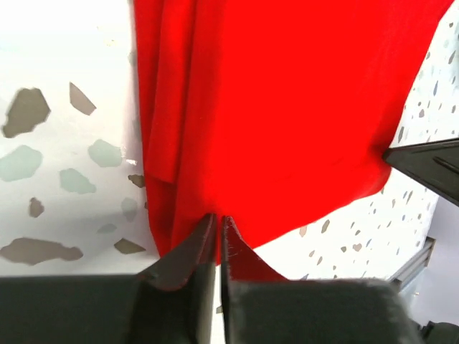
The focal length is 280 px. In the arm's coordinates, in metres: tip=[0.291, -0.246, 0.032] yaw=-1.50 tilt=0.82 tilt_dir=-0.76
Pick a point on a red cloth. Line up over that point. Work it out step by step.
Red cloth: at (271, 100)
Where the gripper would land: (196, 205)
Error right in the image ≈ 0.052 m
Error up in the image ≈ 0.059 m
Image right, in the arm's axes = (cos(yaw), sin(yaw)) = (cos(-1.50), sin(-1.50)) = (0.071, -0.997)
Image up, in the arm's axes = (-sin(yaw), cos(yaw)) = (0.997, 0.071)
Move = error right × image right + error up × image up = 0.052 × (0.071, -0.997) + 0.059 × (0.997, 0.071) = (0.063, -0.048) m
Goal = tip + move = (0.291, -0.246) + (0.063, -0.048) = (0.354, -0.294) m
Distance to move = √(0.063² + (-0.048)²) = 0.079 m
Already lined up (within 0.02 m)? 0.079 ≥ 0.02, so no
